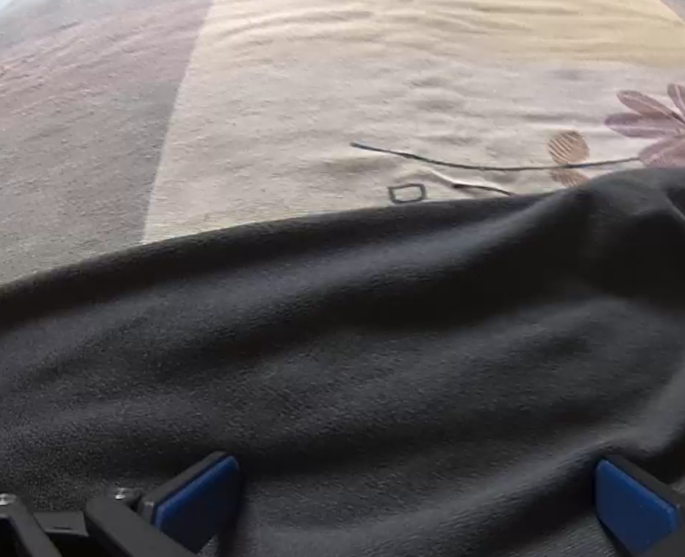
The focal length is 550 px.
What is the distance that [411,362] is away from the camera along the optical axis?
0.539ft

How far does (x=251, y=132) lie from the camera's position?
242 millimetres

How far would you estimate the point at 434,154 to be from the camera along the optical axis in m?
0.229

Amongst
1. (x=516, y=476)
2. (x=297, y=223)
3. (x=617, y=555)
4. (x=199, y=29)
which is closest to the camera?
(x=617, y=555)

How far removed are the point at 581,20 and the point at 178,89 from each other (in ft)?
0.852

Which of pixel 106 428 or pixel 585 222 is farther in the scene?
pixel 585 222

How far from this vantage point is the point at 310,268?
0.185 meters

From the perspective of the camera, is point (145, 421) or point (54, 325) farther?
point (54, 325)

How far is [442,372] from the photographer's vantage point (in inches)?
6.32

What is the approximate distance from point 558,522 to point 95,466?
0.135 meters

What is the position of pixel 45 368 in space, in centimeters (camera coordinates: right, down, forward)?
(-10.3, 2.8, 16.6)

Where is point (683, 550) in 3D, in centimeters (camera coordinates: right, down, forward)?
(5.2, 4.2, 6.5)

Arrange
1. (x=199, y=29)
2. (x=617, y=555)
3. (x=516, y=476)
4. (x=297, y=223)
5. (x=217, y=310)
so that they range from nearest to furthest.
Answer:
(x=617, y=555) < (x=516, y=476) < (x=217, y=310) < (x=297, y=223) < (x=199, y=29)

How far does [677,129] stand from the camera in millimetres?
246

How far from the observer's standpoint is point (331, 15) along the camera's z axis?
12.46 inches

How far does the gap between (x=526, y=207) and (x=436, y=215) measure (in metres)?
0.035

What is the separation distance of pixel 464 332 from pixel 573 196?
0.239 feet

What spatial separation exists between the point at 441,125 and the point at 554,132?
5.5 cm

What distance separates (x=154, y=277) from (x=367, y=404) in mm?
88

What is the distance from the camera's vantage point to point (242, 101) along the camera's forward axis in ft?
0.849

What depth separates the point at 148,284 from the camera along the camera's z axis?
0.185m

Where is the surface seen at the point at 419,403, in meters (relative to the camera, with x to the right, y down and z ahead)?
(0.022, 0.036, 0.155)

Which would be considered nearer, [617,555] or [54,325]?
[617,555]
